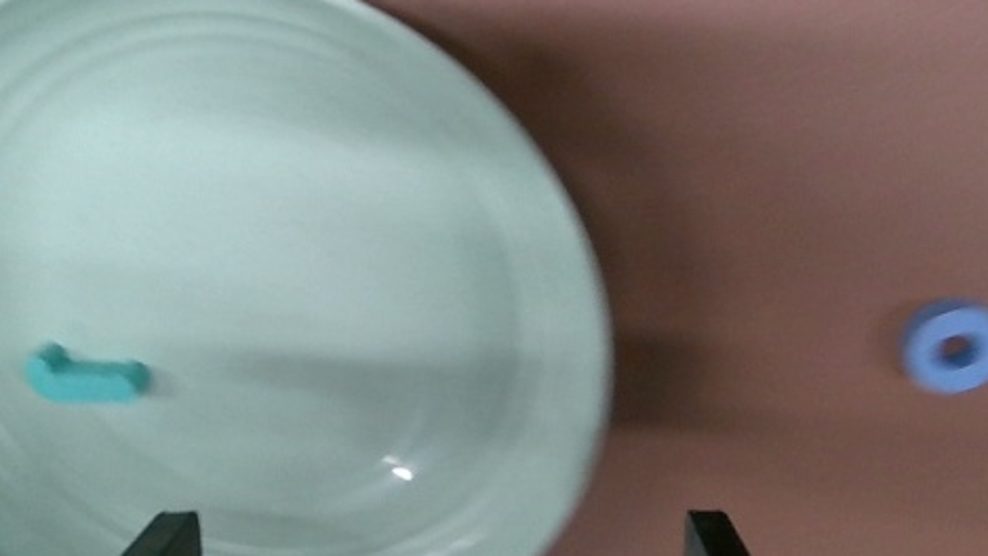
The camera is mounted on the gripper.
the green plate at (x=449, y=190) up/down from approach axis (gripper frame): up 0.066 metres
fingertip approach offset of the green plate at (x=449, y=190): 0.051 metres
